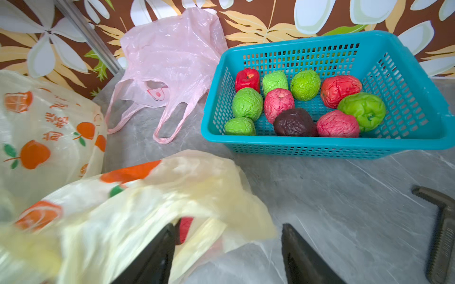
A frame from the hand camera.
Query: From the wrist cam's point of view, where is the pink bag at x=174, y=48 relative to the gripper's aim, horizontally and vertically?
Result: 14.0 centimetres to the left / 10.4 centimetres up
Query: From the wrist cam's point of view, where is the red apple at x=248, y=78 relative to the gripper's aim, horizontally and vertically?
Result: 5.1 centimetres to the right / 4.3 centimetres up
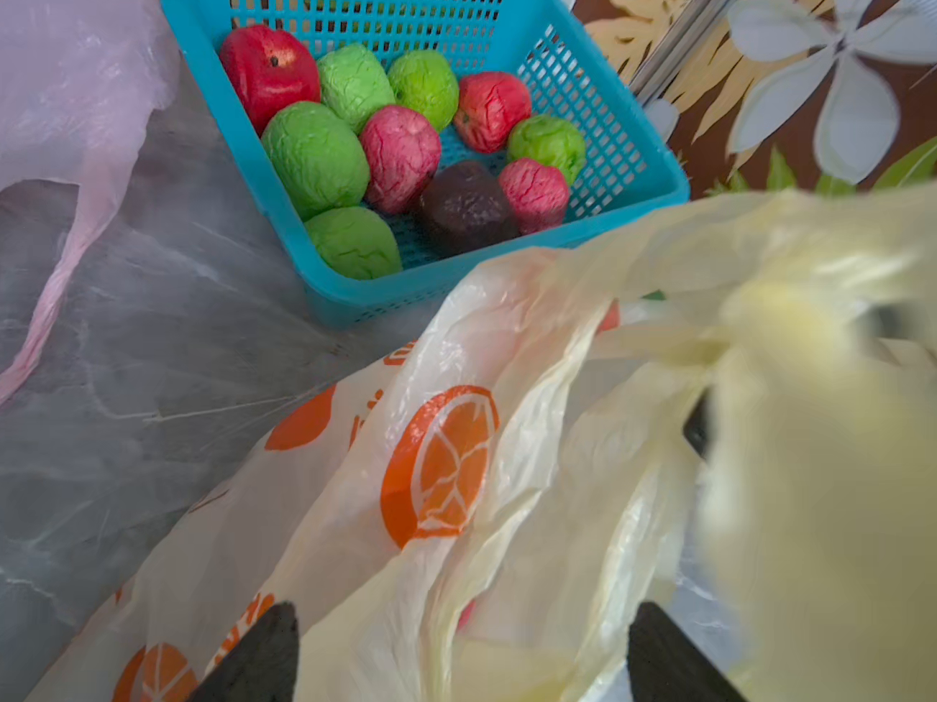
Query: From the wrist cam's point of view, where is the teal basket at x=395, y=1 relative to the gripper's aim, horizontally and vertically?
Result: 5.4 centimetres to the left / 15.5 centimetres up
